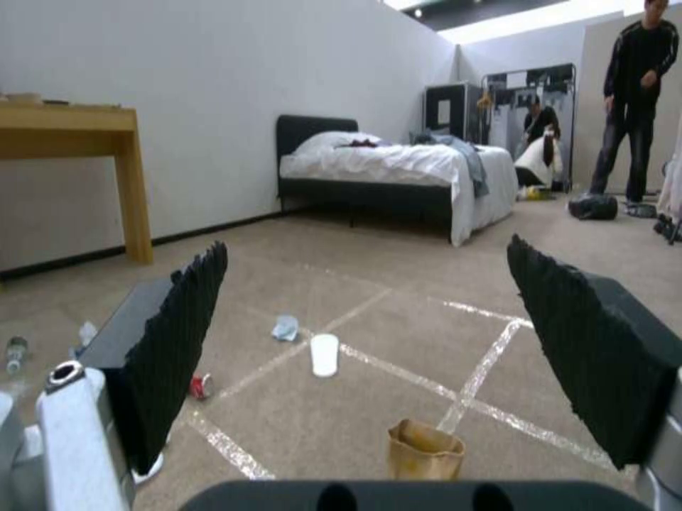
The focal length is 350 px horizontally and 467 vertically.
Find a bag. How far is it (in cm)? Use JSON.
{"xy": [425, 453], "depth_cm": 79.5}
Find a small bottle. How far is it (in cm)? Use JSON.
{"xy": [18, 346], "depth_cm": 128.7}
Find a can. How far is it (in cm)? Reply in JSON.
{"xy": [202, 384], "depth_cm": 107.6}
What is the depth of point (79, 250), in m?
2.45
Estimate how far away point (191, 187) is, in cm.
305.7
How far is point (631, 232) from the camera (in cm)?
283.1
